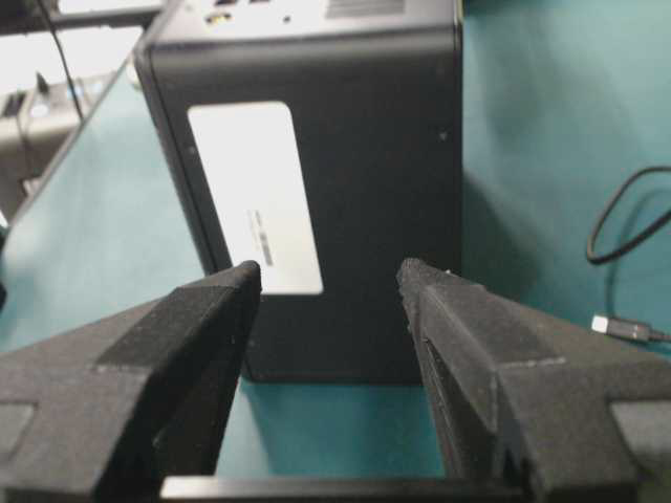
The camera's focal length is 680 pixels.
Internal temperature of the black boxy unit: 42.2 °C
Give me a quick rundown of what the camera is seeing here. Two dark gripper fingers reach in from the bottom of the frame toward a black box-shaped unit with a white label on its side. It sits on a teal surface, with a dark cable and a small connector off to the right. Some blurry items are visible at the upper left.
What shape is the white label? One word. Rectangular.
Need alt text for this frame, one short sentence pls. A robot gripper faces a black boxy device on a teal work surface.
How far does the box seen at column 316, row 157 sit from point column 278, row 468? 162 millimetres.
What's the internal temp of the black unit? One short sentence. The black unit's internal temperature is 42.2 °C.
